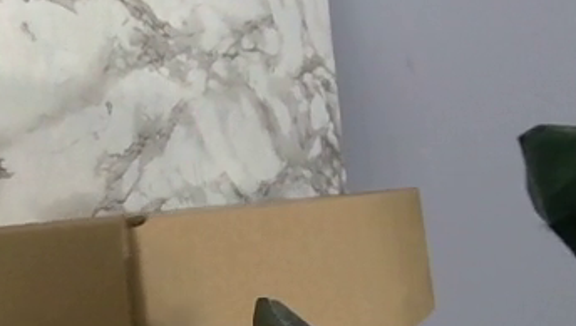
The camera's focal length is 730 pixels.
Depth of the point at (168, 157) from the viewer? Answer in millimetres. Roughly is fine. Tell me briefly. About 511 mm.
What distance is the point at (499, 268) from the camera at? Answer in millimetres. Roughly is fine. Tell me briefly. Around 843 mm.
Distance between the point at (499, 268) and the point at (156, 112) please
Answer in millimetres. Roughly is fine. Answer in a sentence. I get 489 mm.
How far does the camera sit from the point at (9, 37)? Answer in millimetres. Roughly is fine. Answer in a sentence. The point at (9, 37) sits about 372 mm away.
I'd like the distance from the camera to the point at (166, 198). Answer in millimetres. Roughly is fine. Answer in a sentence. I'd say 502 mm.
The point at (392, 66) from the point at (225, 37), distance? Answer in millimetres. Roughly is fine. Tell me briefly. Roughly 316 mm in a straight line.
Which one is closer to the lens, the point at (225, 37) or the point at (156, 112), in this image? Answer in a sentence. That's the point at (156, 112).
